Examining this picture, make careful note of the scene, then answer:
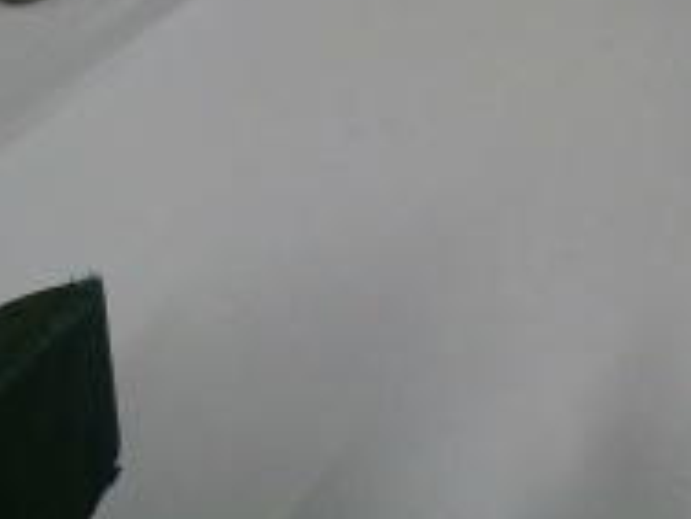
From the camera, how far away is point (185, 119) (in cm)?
19.0

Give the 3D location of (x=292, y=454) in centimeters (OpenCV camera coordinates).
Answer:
(-0.9, 3.4, 13.8)

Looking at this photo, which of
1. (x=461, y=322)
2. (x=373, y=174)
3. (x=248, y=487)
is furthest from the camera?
(x=373, y=174)

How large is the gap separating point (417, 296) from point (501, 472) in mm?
39

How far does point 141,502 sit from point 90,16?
0.136 m

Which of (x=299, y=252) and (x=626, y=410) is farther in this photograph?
(x=299, y=252)

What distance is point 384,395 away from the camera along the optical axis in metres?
0.145

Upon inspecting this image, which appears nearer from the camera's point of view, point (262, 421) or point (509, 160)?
point (262, 421)

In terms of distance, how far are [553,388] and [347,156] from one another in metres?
0.071

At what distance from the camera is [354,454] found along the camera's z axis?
0.138 m

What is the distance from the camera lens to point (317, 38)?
8.23 inches

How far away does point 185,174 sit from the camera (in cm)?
17.9

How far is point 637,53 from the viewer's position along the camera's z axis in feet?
0.681

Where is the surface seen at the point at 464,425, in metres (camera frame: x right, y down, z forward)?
(0.022, 0.030, 0.141)

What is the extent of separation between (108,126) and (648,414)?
13.3 cm

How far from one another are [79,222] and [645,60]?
14.7 centimetres

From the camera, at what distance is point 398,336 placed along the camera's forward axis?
153 mm

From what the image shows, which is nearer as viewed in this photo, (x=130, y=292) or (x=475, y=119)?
(x=130, y=292)

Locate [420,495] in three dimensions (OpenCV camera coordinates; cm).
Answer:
(1.3, 4.0, 13.3)

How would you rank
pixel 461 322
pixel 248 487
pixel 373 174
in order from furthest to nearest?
pixel 373 174 > pixel 461 322 > pixel 248 487

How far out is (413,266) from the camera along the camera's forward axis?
163 millimetres

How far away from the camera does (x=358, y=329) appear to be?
15.4 centimetres

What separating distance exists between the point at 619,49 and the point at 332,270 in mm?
106
